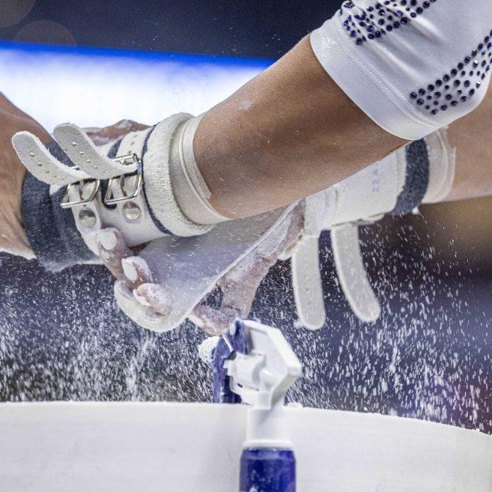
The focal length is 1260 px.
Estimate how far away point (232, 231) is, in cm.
75.3
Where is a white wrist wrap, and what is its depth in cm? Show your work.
Position in the image: (115, 180)
Edges: (13, 144), (210, 225)
Span in pixels = sqrt((210 - 13)**2 + (225 - 144)**2) = 213 px
Actual span ~ 12.0 cm
Depth = focal length * actual span / span in pixels = 1260 * 12.0 / 213 = 71.0 cm
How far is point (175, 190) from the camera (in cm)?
69.5
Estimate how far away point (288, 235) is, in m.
0.792
